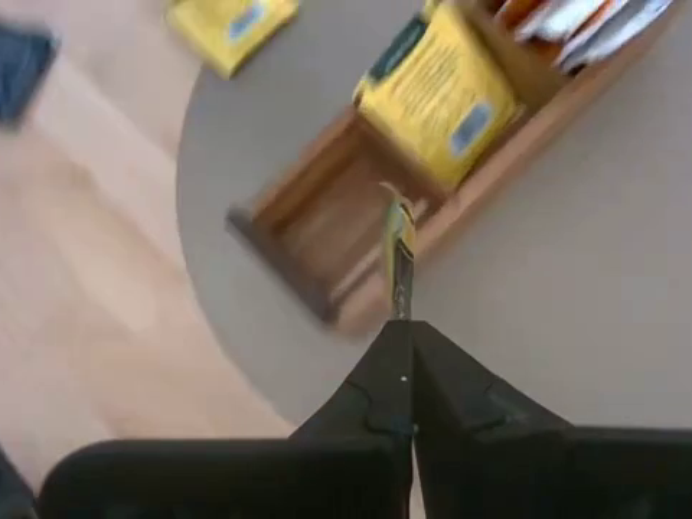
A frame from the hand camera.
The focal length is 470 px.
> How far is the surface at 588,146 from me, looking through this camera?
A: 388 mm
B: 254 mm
B
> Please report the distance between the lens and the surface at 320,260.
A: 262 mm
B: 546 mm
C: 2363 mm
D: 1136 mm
A
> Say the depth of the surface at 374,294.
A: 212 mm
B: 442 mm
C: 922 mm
A
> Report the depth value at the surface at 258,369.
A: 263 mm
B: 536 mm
A
